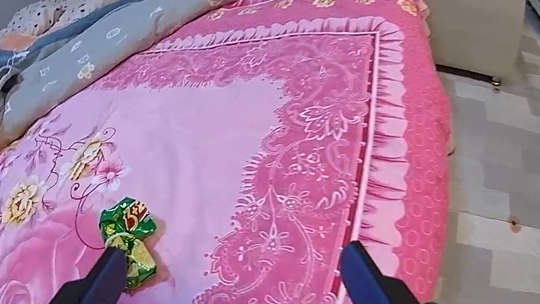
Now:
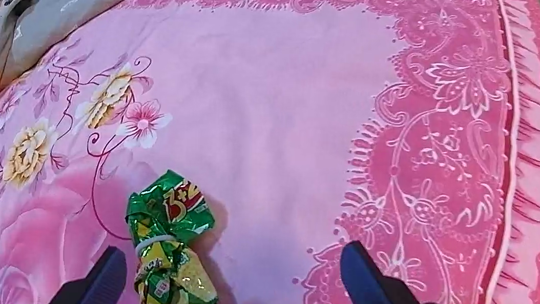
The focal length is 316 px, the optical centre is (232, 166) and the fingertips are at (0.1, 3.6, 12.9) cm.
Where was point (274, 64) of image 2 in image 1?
[198, 125]
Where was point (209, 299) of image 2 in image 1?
[151, 266]
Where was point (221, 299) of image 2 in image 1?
[160, 271]
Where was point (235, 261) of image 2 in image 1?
[170, 250]
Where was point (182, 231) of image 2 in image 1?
[135, 233]
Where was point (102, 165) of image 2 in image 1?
[82, 204]
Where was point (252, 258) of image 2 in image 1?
[180, 247]
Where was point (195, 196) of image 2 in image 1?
[143, 210]
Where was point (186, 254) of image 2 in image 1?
[137, 242]
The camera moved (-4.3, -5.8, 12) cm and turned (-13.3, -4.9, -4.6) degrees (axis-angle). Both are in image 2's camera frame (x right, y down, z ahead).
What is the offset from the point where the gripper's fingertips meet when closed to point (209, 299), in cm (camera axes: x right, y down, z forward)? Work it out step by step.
Same point in image 1: (151, 266)
Lens distortion: small
Corrected for the turn = (151, 266) rotated by (13.3, 4.9, 4.6) degrees = (178, 183)
Shift in y = 183 − 299 = -116 px
Pixels from centre = 183 − 166 = 17 px
Depth = (focal length × move down − pixels from centre × move ahead) / shift = (316 × (-5.8) − 17 × 12) / (-116) = (-1832.8 − 204) / (-116) = -2036.8 / (-116) = 17.6 cm
Right of the camera ≈ -1.3 cm
Down from the camera ≈ 7.9 cm
Offset = (right, down, depth) − fingertips = (-1.3, 7.9, 17.6) − (0.1, 3.6, 12.9) = (-1.4, 4.3, 4.7) cm
Between the fingers? no
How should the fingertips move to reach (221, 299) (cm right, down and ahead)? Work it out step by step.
Same point in image 1: (160, 271)
Lens distortion: small
Corrected for the turn = (160, 271) rotated by (13.3, 4.9, 4.6) degrees = (186, 189)
Shift in y = 189 − 299 = -110 px
Pixels from centre = 189 − 166 = 23 px
Depth = (focal length × move down − pixels from centre × move ahead) / shift = (316 × (-5.8) − 23 × 12) / (-110) = (-1832.8 − 276) / (-110) = -2108.8 / (-110) = 19.2 cm
Right of the camera ≈ -0.7 cm
Down from the camera ≈ 8.6 cm
Offset = (right, down, depth) − fingertips = (-0.7, 8.6, 19.2) − (0.1, 3.6, 12.9) = (-0.8, 5.0, 6.3) cm
Between the fingers? no
